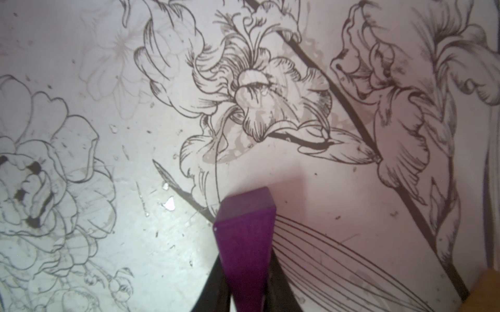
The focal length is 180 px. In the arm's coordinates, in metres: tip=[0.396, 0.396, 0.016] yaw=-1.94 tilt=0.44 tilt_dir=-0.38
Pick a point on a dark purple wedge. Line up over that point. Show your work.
Dark purple wedge: at (246, 243)
Where the gripper would land: (247, 253)
Error right in the picture ≈ -0.001 m
Error up in the picture ≈ 0.019 m
Picture right, in the arm's axes = (cos(yaw), sin(yaw)) = (cos(-1.94), sin(-1.94)) = (-0.361, -0.933)
Picture up, in the arm's axes = (-sin(yaw), cos(yaw)) = (0.933, -0.361)
Move = error right × picture right + error up × picture up = -0.001 × (-0.361, -0.933) + 0.019 × (0.933, -0.361) = (0.018, -0.006) m
Goal = tip + move = (0.396, 0.396) + (0.018, -0.006) = (0.414, 0.390) m
Length of the move = √(0.018² + (-0.006)²) = 0.019 m
Lined up before the move (within 0.02 m)? 0.019 < 0.02, so yes
